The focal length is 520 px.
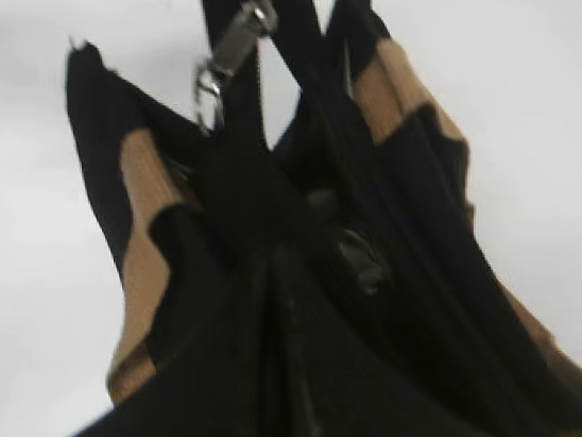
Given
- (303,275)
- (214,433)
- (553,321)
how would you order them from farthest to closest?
(553,321) → (303,275) → (214,433)

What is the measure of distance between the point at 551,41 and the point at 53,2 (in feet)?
1.164

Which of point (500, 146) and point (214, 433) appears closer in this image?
point (214, 433)

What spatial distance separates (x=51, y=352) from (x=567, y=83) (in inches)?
15.25

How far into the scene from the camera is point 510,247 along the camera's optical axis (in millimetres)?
347

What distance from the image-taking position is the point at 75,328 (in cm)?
32.9

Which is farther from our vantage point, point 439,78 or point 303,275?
point 439,78

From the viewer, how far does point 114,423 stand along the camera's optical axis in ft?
0.204

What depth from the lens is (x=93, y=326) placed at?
0.328m

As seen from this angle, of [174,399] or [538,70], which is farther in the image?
[538,70]

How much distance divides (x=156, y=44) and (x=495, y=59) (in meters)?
0.240

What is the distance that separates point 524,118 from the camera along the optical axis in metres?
0.363

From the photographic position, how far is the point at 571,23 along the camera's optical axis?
0.378 meters

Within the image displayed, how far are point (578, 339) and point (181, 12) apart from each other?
33.6 cm

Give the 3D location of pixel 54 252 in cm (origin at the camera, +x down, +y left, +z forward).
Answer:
(2.2, 15.1, 33.3)

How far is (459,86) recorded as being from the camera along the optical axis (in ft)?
1.214

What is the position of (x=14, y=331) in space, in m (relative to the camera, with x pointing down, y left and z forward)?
(0.070, 0.172, 0.328)

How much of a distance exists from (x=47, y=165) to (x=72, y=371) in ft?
0.432

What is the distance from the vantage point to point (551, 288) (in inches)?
13.42

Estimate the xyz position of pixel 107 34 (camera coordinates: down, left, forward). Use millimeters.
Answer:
(-127, 126, 351)

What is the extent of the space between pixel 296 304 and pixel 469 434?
3.9cm

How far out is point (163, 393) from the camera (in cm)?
6.9

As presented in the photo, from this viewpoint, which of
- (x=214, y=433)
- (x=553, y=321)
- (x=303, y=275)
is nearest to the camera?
(x=214, y=433)
